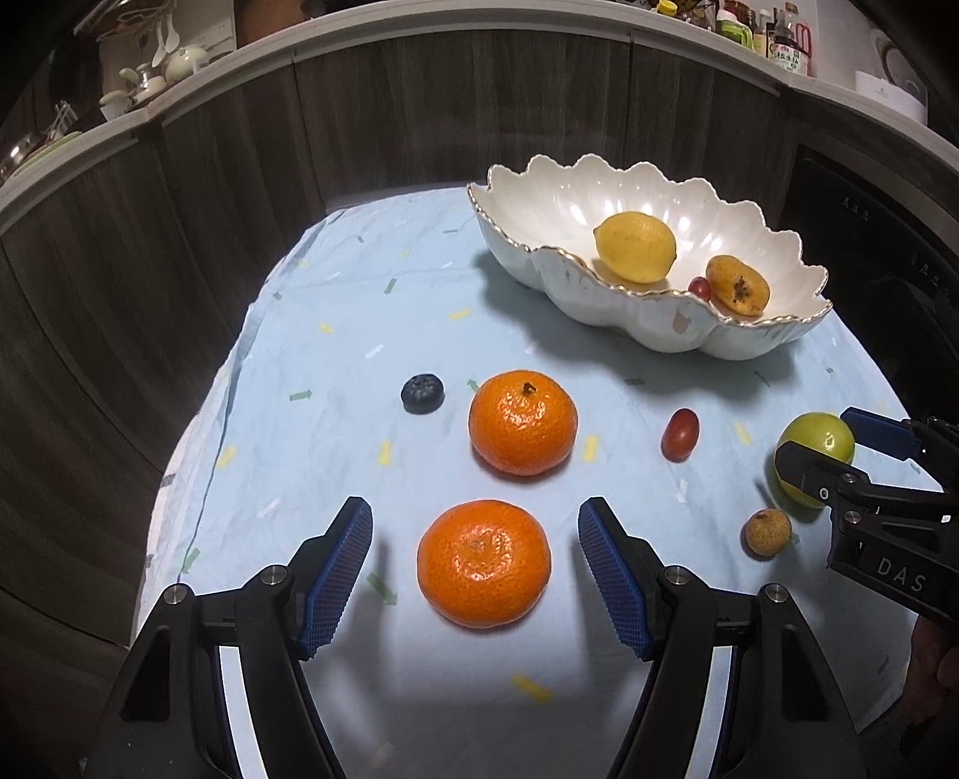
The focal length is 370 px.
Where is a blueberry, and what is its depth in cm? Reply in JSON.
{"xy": [421, 396], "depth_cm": 17.8}
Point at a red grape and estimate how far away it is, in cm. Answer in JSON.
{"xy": [681, 436], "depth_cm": 15.4}
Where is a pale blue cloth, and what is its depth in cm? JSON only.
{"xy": [391, 290], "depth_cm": 25.5}
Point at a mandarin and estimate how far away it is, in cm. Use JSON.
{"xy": [484, 564], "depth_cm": 10.3}
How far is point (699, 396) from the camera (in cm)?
18.2
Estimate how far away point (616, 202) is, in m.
0.311
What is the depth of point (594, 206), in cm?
31.1
